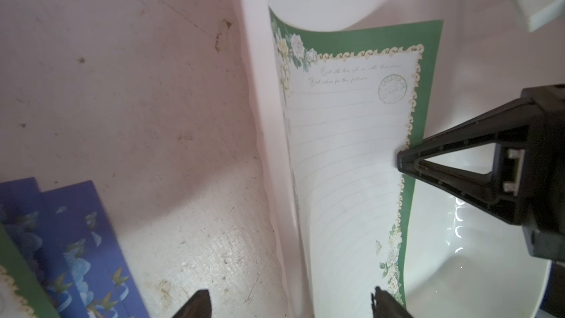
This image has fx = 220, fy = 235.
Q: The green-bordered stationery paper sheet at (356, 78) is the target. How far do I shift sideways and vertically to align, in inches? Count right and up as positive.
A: (1.8, 3.0)
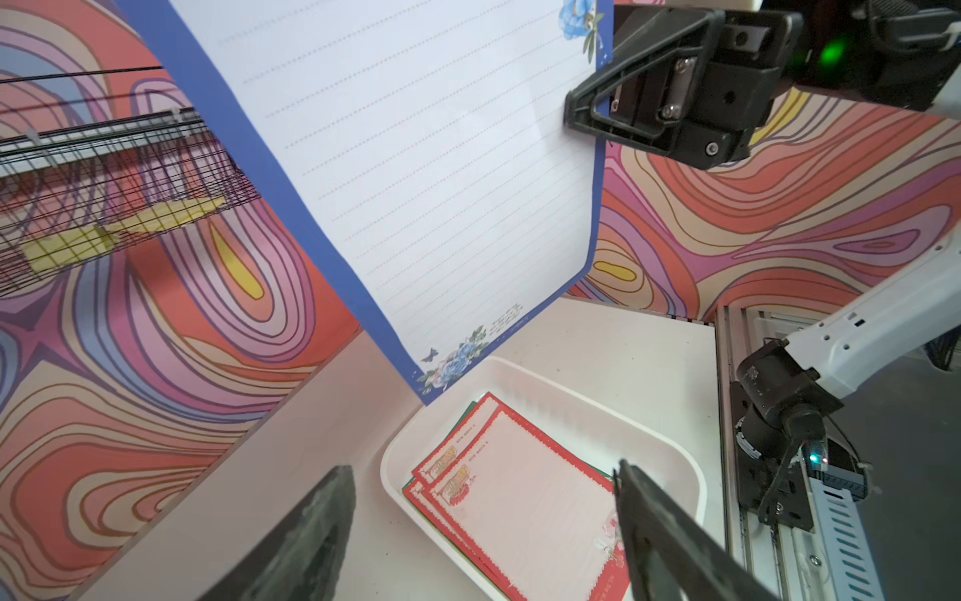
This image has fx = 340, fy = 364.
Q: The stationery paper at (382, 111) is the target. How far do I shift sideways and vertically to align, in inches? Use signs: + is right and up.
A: (-1.5, 3.5)
